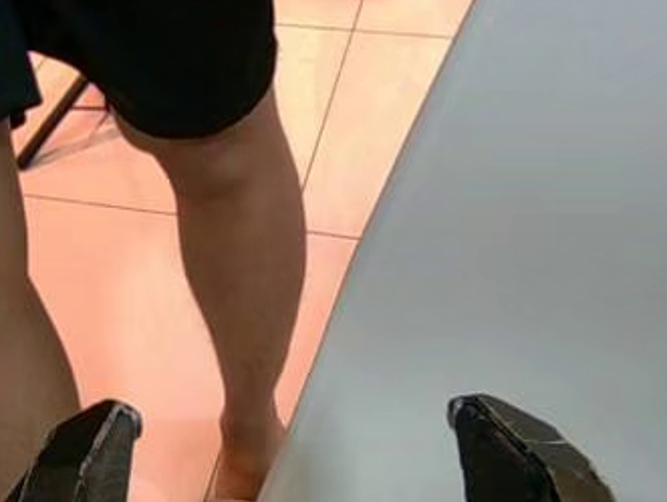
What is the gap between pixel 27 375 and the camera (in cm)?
54.1

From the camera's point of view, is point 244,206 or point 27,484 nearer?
point 27,484

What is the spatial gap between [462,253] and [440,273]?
0.57 inches

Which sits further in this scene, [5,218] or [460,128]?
[5,218]

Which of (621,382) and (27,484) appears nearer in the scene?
(27,484)

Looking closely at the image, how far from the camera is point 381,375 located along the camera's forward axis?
0.43m

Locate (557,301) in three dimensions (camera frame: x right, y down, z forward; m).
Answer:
(0.104, 0.025, 0.400)

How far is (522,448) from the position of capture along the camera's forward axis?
0.295ft

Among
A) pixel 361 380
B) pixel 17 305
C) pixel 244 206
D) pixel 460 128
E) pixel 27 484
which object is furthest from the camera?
pixel 244 206

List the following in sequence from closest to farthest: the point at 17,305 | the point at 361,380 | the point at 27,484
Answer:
the point at 27,484 → the point at 361,380 → the point at 17,305

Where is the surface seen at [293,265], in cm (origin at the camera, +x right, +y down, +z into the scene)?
(-3.4, 1.2, 68.5)

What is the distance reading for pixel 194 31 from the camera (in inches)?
18.19

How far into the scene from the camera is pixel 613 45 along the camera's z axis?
13.64 inches

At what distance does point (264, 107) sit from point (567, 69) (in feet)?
0.85

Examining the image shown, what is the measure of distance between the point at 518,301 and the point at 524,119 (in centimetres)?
8.8

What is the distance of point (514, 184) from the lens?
1.231ft

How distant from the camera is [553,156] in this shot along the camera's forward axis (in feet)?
1.21

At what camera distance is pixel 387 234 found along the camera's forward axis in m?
0.39

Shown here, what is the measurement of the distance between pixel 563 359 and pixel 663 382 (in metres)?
0.05

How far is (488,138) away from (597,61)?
0.05 metres

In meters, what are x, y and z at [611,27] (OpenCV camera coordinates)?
(0.107, -0.086, 0.344)

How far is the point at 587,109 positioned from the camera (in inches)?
14.11

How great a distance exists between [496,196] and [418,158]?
0.04 metres
